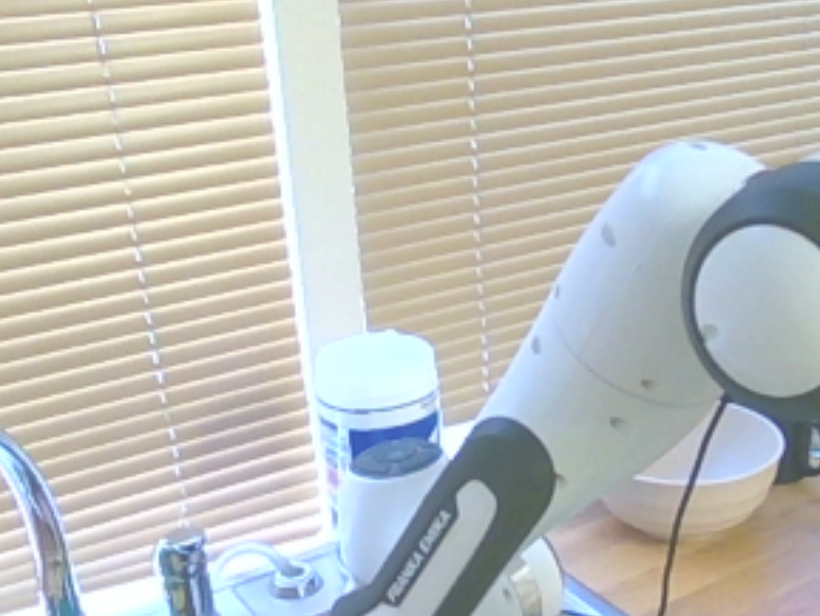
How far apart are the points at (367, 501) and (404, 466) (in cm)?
3.5
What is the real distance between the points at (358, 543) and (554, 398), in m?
0.26
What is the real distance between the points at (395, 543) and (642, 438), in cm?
25.1
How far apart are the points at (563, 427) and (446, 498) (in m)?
0.08
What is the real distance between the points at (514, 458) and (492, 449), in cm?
1.4
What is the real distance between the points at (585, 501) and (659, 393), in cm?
7.9
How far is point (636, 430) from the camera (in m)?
0.59
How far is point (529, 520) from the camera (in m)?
0.61
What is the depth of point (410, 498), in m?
0.78
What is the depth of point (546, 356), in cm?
60.2
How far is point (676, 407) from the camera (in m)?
0.59
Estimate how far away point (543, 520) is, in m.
0.62
